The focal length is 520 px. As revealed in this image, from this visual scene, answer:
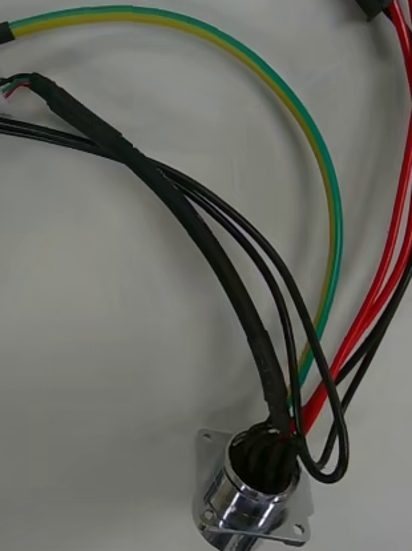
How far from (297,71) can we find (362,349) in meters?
0.08

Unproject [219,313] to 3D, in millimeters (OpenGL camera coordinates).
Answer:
(4, -11, -154)

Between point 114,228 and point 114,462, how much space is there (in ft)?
0.25

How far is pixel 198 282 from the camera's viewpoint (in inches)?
5.97

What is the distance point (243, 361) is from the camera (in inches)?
6.21

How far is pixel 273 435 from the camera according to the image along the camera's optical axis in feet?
0.47

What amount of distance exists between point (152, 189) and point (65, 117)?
0.03 metres

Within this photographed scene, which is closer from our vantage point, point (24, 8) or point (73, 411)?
point (24, 8)

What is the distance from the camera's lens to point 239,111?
141 mm

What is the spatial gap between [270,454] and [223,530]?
27 millimetres

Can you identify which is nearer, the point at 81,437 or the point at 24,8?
the point at 24,8

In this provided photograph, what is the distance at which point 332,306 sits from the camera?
155 mm

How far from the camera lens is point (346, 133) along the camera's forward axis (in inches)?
5.64

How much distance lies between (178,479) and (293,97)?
120 millimetres

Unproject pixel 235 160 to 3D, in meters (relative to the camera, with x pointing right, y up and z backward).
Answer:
(0.008, 0.031, -0.144)

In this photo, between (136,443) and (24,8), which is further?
(136,443)

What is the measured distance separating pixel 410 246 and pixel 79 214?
0.09m

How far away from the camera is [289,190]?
0.15 meters

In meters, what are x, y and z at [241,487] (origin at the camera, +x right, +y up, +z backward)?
(0.010, -0.059, -0.141)

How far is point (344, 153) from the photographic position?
145 mm

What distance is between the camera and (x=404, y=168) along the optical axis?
0.14m
